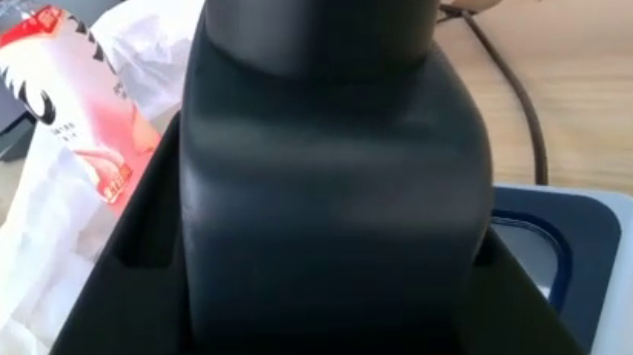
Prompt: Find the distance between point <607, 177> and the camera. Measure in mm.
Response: 242 mm

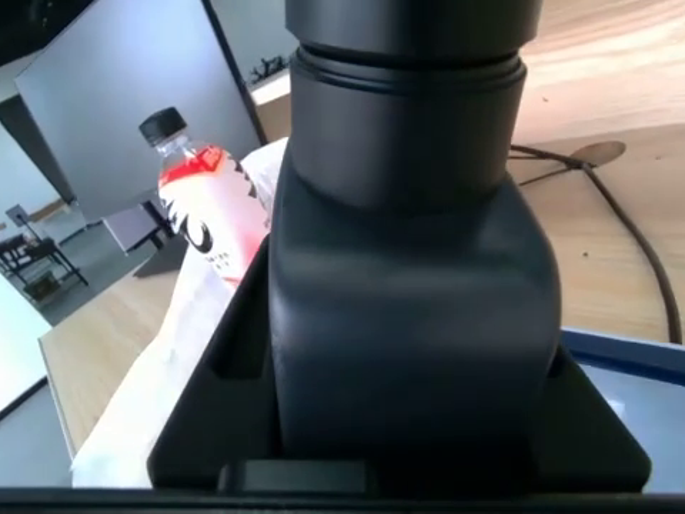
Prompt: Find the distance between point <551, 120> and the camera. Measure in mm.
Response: 460 mm

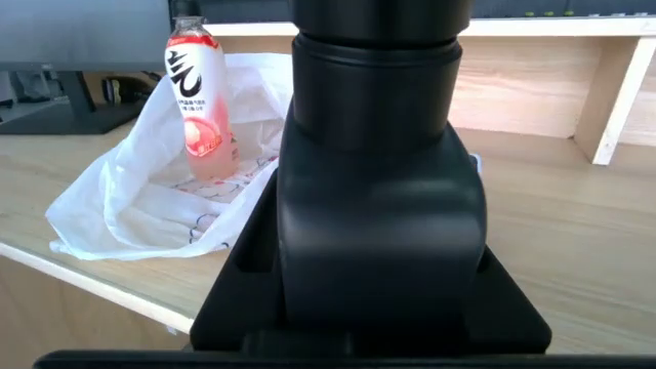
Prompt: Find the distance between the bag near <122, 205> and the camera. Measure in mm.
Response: 337 mm

